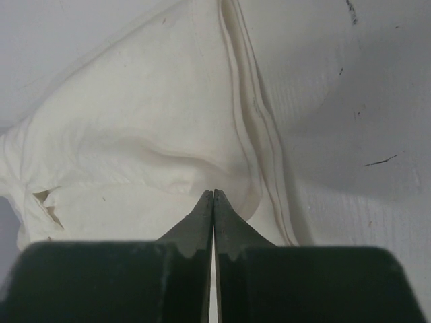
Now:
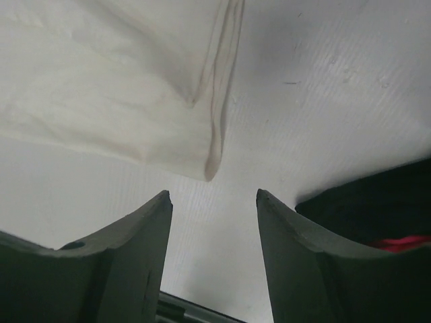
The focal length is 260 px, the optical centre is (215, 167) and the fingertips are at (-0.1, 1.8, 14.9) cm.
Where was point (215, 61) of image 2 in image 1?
[260, 168]
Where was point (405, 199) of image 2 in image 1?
out of view
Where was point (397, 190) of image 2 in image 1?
out of view
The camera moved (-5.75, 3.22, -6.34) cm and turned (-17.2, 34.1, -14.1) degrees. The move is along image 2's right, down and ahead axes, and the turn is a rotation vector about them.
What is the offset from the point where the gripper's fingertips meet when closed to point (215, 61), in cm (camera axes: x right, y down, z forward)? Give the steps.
In image 1: (260, 168)
Lens distortion: small
Corrected for the turn = (260, 168) rotated by (17.2, -34.1, 14.1) degrees = (106, 74)
Shift in x = 106 - 215 = -109 px
Pixels from centre = 106 - 215 = -109 px
Depth = (focal length × move right - pixels from centre × move ahead) / shift = (260 × (-5.75) - (-109) × (-6.34)) / (-109) = (-1495 - 691.06) / (-109) = -2186.06 / (-109) = 20.1 cm
Right of the camera = (x - centre x) × depth / focal length = (215 - 215) × 20.1 / 260 = 0.0 cm
Down from the camera = (y - centre y) × depth / focal length = (61 - 167) × 20.1 / 260 = -8.2 cm
Offset = (right, down, depth) - fingertips = (0.0, -8.2, 20.1) - (-0.1, 1.8, 14.9) = (0.1, -10.0, 5.2) cm
Between the fingers? no
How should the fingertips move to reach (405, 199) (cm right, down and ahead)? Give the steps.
In image 1: out of view, so can't triangulate
Estimated depth ≈ 21.0 cm
Right of the camera ≈ 15.6 cm
Down from the camera ≈ 2.6 cm
Offset = (right, down, depth) - fingertips = (15.6, 2.6, 21.0) - (-0.1, 1.8, 14.9) = (15.7, 0.8, 6.1) cm
Between the fingers? no
